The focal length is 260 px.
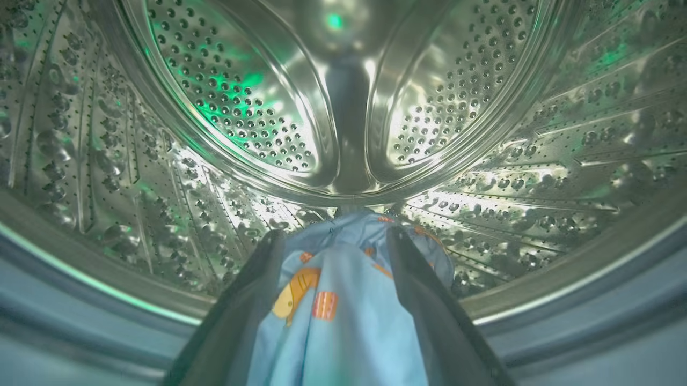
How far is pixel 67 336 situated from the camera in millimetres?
105

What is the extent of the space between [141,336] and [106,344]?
1.4 centimetres

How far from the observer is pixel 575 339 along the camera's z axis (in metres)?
0.109

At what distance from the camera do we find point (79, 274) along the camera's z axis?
12.4cm

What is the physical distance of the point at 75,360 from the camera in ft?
0.334

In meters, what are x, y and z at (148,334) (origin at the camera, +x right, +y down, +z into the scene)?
(-0.098, 0.063, 0.128)

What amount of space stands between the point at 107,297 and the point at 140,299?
0.60 inches

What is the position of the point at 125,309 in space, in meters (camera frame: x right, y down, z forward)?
(-0.112, 0.052, 0.130)

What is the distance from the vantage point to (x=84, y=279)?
12.5 centimetres

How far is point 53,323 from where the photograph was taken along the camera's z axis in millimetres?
104

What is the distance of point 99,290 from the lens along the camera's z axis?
5.01 inches

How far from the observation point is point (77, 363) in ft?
0.332
